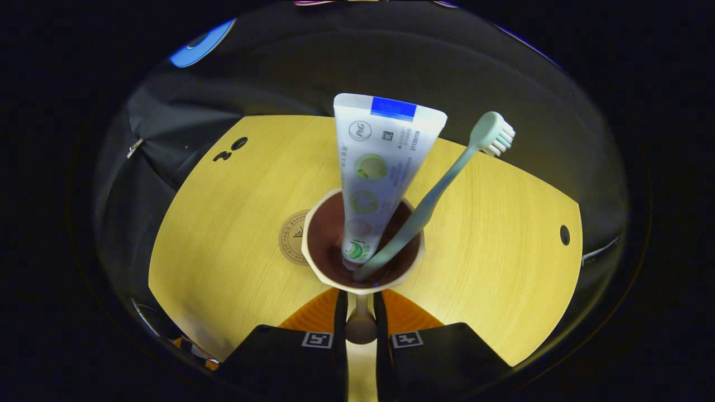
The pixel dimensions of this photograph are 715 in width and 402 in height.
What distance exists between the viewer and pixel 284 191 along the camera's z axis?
29.7 cm

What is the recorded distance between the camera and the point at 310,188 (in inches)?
11.62

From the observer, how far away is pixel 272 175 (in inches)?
12.53

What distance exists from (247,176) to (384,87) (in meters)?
0.330

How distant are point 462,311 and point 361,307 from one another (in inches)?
7.18

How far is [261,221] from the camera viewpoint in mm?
273

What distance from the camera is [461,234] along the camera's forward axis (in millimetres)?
235

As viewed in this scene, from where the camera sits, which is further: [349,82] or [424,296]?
[349,82]

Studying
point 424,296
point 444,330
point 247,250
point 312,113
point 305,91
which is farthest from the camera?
point 312,113

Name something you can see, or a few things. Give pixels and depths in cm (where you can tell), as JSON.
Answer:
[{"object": "cup", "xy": [326, 240]}, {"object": "coaster", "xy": [292, 237], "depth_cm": 25.2}, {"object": "toothbrush", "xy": [423, 212]}, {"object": "desktop", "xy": [223, 224], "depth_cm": 27.5}, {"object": "toothpaste", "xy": [377, 167]}]

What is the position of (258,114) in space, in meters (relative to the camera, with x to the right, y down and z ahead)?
(-0.322, -0.334, 0.444)

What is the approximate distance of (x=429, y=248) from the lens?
0.231m

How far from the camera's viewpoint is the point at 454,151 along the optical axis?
31.1cm

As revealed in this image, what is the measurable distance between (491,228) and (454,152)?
0.604 feet

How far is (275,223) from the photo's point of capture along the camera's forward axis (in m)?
0.269

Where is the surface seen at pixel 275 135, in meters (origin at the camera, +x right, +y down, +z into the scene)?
(-0.207, -0.198, 0.384)

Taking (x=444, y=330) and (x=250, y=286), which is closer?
(x=444, y=330)

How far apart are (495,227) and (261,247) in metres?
0.384
